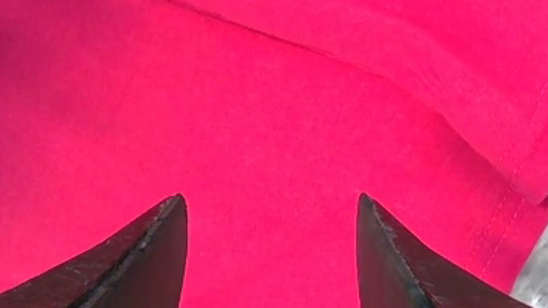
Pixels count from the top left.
Prompt: How distant is the fabric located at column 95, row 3 from the gripper fingertips in cm? Just the number.
Response: 16.8

